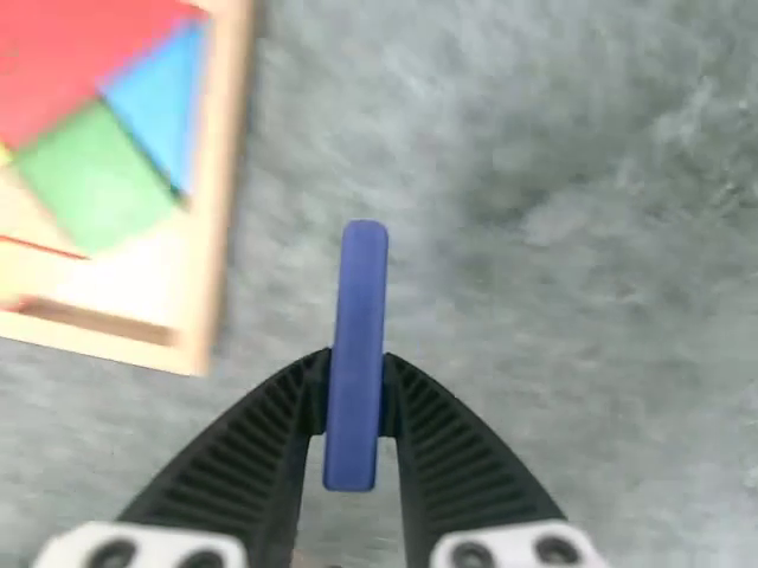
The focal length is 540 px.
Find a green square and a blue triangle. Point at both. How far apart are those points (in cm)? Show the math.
Green square: pixel (103, 192), depth ~ 16.2 cm
Blue triangle: pixel (154, 95), depth ~ 15.1 cm
Gap across the image ~ 3.2 cm
Depth gap = 16.2 - 15.1 = 1.1 cm
Total distance = sqrt(gap across the image**2 + depth gap**2) = sqrt(3.2**2 + 1.1**2) = 3.4 cm
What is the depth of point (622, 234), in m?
0.173
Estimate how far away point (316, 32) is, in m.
0.153
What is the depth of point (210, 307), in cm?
17.5
